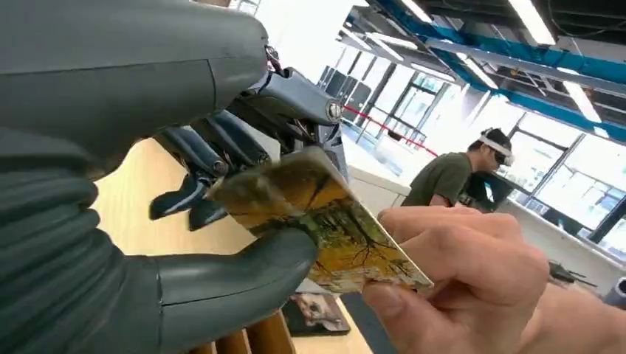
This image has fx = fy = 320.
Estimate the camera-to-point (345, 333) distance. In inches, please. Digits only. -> 21.9
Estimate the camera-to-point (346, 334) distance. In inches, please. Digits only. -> 22.0
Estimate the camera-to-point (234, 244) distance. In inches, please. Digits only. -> 25.3
